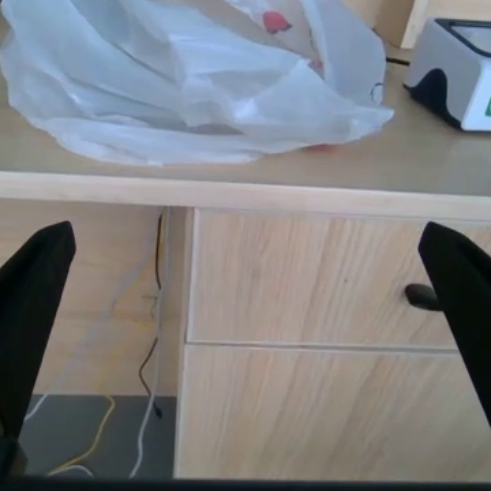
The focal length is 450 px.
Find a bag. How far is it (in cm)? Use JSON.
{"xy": [177, 68], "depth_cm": 19.6}
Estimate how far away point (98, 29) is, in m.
0.25
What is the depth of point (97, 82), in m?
0.28
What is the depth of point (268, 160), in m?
0.30
